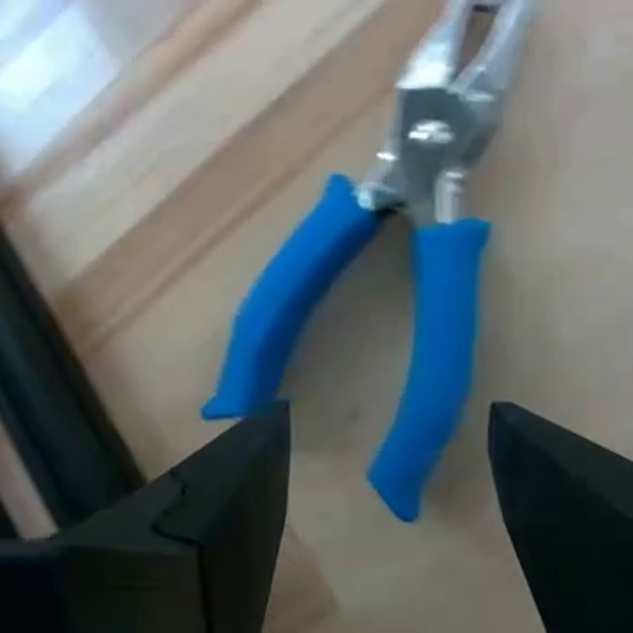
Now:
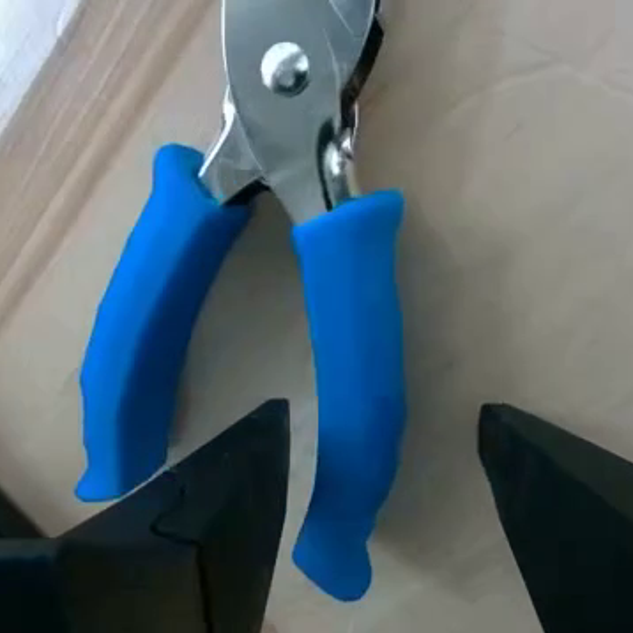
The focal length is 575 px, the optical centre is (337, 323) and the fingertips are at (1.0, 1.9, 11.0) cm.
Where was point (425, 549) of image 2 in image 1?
[460, 511]
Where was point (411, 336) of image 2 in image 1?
[481, 335]
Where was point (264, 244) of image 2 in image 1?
[382, 254]
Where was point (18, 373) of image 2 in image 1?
[163, 332]
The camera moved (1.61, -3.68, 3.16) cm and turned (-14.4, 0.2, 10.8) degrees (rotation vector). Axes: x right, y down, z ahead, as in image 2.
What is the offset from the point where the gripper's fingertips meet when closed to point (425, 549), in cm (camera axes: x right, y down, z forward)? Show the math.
In image 1: (460, 511)
Lens distortion: small
With the camera's turn undone = (460, 511) rotated by (14.4, -0.2, -10.8) degrees = (471, 336)
Shift in y = 336 - 549 = -213 px
Pixels from centre = 336 - 323 = 13 px
Depth = (focal length * move down - pixels from centre * move ahead) / shift = (575 * (-3.68) - 13 * 3.16) / (-213) = (-2116 - 41.08) / (-213) = -2157.08 / (-213) = 10.1 cm
Right of the camera = (x - centre x) * depth / focal length = (425 - 337) * 10.1 / 575 = 1.5 cm
Down from the camera = (y - centre y) * depth / focal length = (549 - 323) * 10.1 / 575 = 4.0 cm
Offset = (right, down, depth) - fingertips = (1.5, 4.0, 10.1) - (1.0, 1.9, 11.0) = (0.5, 2.1, -0.9) cm
Would the fingertips close on that exact spot? maybe
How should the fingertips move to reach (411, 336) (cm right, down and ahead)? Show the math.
In image 1: (481, 335)
Lens distortion: small
With the camera's turn undone = (481, 335) rotated by (14.4, -0.2, -10.8) degrees = (469, 161)
Shift in y = 161 - 336 = -175 px
Pixels from centre = 161 - 323 = -162 px
Depth = (focal length * move down - pixels from centre * move ahead) / shift = (575 * (-3.68) - (-162) * 3.16) / (-175) = (-2116 - (-511.92)) / (-175) = -1604.08 / (-175) = 9.2 cm
Right of the camera = (x - centre x) * depth / focal length = (411 - 337) * 9.2 / 575 = 1.2 cm
Down from the camera = (y - centre y) * depth / focal length = (336 - 323) * 9.2 / 575 = 0.2 cm
Offset = (right, down, depth) - fingertips = (1.2, 0.2, 9.2) - (1.0, 1.9, 11.0) = (0.2, -1.7, -1.8) cm
Would the fingertips close on that exact spot? no
